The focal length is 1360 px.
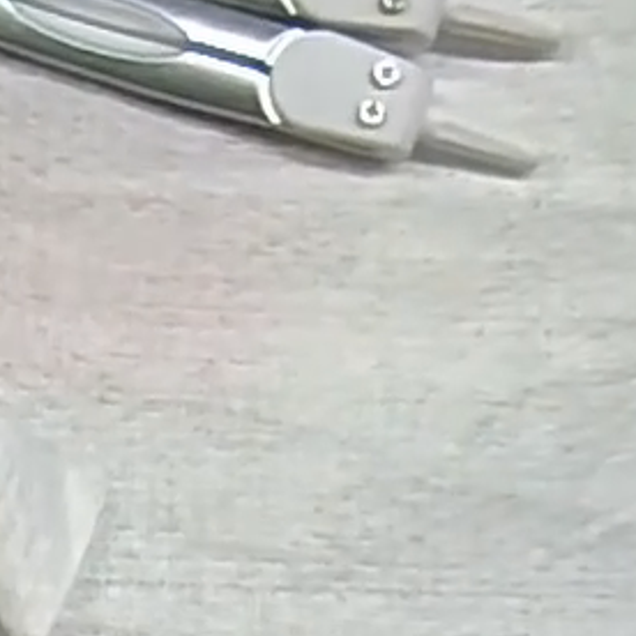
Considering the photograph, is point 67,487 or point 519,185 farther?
point 519,185

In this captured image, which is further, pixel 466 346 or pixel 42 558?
pixel 466 346

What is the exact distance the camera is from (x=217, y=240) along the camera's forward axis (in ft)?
0.694

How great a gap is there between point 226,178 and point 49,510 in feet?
0.192

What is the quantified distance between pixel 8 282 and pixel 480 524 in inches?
3.22

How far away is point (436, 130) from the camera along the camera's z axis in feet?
0.695

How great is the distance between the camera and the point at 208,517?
0.657ft

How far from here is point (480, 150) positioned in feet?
0.701

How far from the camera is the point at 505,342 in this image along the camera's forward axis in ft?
0.706

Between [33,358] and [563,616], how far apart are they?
0.092 metres

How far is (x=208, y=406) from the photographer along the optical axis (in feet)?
0.673

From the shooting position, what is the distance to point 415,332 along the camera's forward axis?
0.699 feet

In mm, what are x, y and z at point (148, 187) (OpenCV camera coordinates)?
(-26, -20, 212)

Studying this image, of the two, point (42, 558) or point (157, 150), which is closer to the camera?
point (42, 558)

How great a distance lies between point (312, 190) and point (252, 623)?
0.222ft

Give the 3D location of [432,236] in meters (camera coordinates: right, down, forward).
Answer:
(0.017, -0.012, 0.216)

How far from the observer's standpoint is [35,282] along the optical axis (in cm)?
20.7

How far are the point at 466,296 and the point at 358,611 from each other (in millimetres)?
52

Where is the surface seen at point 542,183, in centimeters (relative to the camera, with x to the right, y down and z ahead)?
(3.4, -2.0, 21.7)

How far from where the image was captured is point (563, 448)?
0.709ft

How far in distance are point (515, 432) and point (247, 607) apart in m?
0.051
